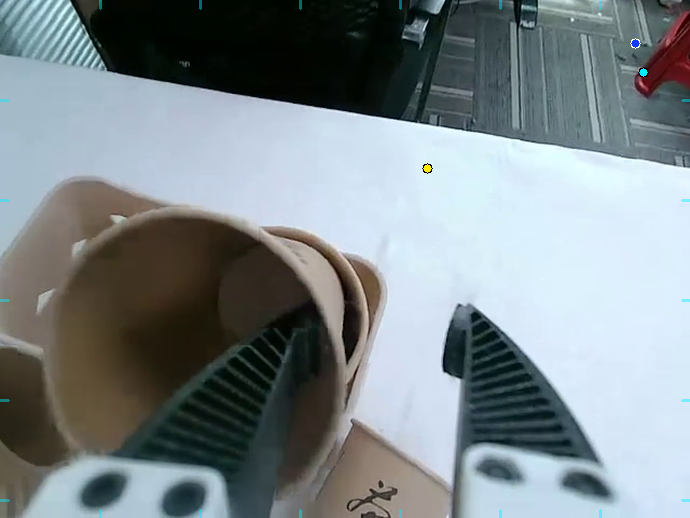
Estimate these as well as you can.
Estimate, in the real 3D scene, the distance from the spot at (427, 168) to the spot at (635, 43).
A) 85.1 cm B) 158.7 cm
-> B
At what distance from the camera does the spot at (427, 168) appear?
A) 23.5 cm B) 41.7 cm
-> B
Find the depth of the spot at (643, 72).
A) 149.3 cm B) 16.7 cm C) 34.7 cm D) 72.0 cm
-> A
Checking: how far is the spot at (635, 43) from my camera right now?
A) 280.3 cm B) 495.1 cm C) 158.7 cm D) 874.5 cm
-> C
